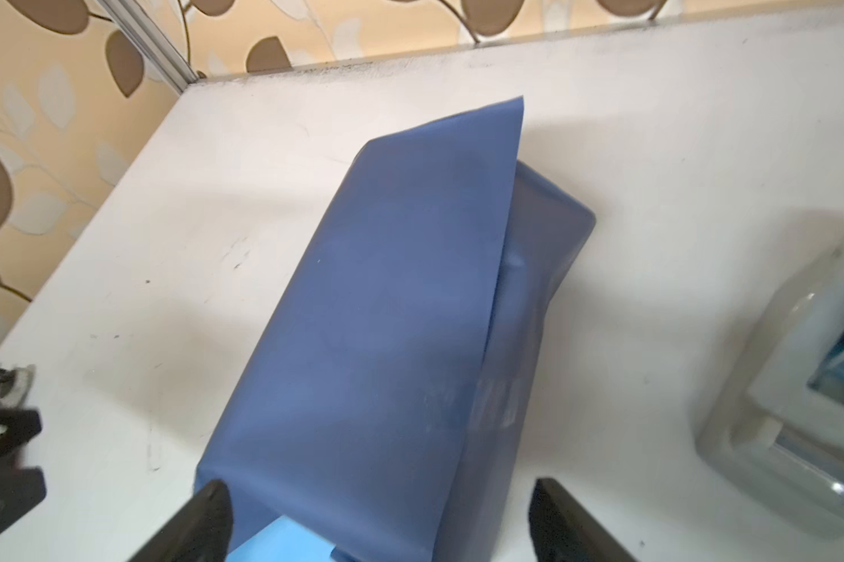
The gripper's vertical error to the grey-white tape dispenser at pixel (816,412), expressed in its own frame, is 22 mm down.
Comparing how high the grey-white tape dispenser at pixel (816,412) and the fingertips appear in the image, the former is higher.
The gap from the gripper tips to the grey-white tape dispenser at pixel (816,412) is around 182 mm.
